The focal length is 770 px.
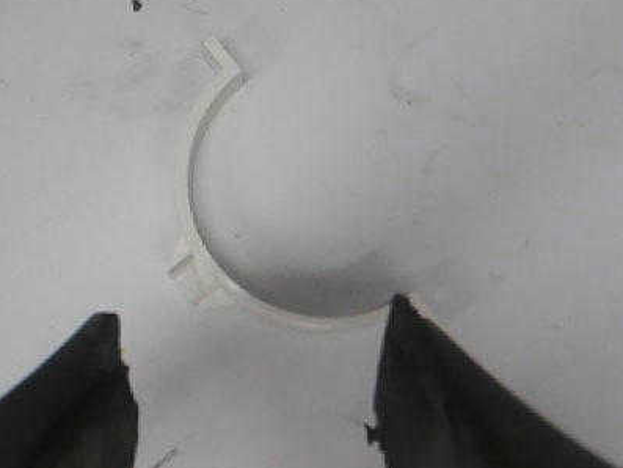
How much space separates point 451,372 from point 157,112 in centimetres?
23.0

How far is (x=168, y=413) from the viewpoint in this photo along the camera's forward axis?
0.297m

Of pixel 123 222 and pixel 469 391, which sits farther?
pixel 123 222

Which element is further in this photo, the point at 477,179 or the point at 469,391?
the point at 477,179

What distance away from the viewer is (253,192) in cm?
30.5

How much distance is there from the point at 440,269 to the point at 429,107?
0.214ft

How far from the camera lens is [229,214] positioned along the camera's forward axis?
0.997 ft

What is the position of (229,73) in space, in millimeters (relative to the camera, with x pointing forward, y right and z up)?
(308, -33, 65)

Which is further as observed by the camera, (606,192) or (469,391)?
(606,192)

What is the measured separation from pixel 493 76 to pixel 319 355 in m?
0.133

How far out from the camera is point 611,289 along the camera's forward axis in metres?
0.312

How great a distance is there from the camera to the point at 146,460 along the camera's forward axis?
29.5 cm

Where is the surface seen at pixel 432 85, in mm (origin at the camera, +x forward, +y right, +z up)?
(314, 49, 60)

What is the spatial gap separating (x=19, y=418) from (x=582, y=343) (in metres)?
0.264

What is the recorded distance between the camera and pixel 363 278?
0.305 m

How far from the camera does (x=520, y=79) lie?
12.47 inches

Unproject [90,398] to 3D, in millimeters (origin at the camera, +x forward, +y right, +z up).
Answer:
(95, -27, -20)

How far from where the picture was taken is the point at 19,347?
29.6 cm

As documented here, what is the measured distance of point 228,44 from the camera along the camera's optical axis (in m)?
0.309

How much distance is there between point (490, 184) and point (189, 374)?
14.1cm
